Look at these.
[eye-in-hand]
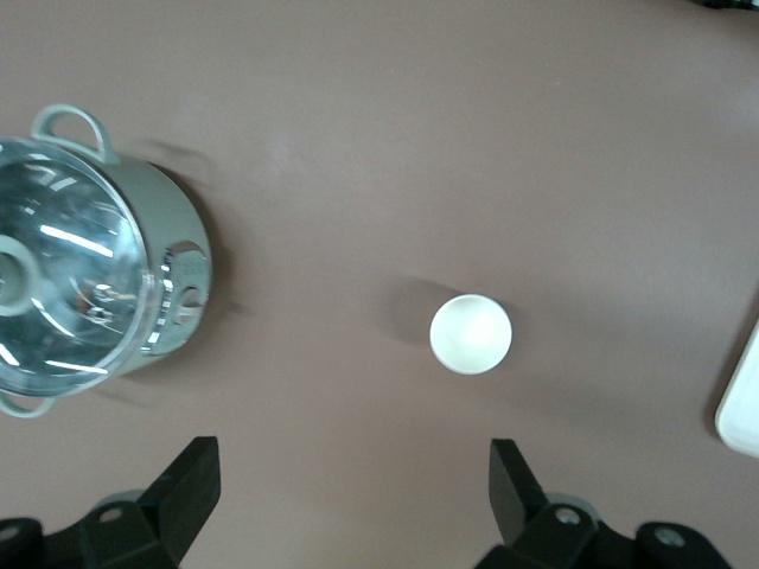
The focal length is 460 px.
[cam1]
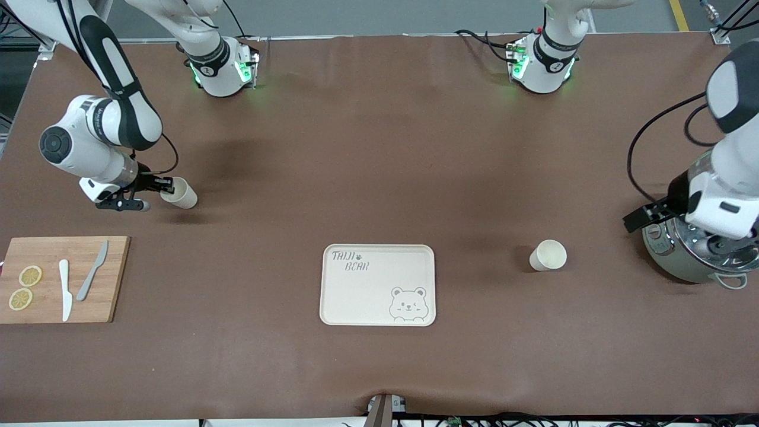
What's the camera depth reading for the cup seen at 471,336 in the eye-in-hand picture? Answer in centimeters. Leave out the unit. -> 46
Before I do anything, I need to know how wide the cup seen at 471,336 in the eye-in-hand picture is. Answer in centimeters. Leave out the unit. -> 8
